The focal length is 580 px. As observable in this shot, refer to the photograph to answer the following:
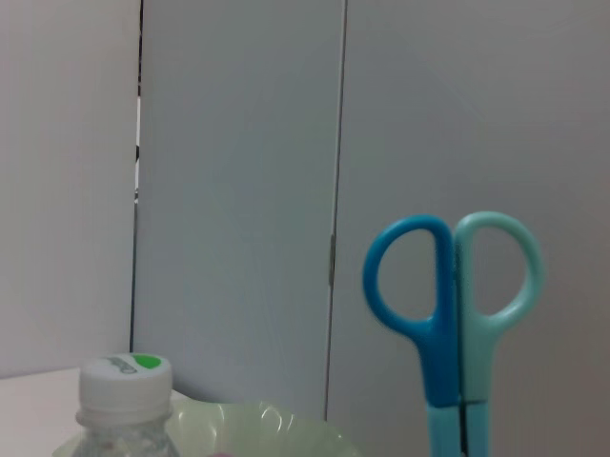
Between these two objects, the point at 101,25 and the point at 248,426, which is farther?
the point at 101,25

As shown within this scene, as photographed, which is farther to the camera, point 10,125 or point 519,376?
point 10,125

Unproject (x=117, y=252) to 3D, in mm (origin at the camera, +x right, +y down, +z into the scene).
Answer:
(-269, 32, 805)

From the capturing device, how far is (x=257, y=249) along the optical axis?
0.607m

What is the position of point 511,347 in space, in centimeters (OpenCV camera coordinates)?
(13.6, 8.0, 39.7)

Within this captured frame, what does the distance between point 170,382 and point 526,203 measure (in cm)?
27.2

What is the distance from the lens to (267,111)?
1.951 feet

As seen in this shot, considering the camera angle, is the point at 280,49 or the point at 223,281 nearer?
the point at 280,49

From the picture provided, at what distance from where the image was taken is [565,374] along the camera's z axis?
0.371 metres

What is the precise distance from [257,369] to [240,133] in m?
0.254

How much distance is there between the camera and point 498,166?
1.320 feet

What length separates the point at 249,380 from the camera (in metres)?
0.619

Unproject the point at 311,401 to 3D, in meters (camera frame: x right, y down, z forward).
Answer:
(0.000, 0.162, 0.546)

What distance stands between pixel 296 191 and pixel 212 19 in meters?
0.254

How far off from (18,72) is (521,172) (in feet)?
1.994

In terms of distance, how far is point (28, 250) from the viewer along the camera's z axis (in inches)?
28.73

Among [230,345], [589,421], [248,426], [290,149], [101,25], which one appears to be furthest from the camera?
[101,25]

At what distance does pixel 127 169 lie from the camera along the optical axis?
0.804m

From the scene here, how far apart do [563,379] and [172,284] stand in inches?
19.83

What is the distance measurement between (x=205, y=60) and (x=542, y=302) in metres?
0.478

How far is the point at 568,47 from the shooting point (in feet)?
1.203

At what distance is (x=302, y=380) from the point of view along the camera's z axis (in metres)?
0.556

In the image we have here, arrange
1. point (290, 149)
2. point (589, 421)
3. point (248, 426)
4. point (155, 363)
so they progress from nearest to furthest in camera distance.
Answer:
point (155, 363) < point (589, 421) < point (248, 426) < point (290, 149)
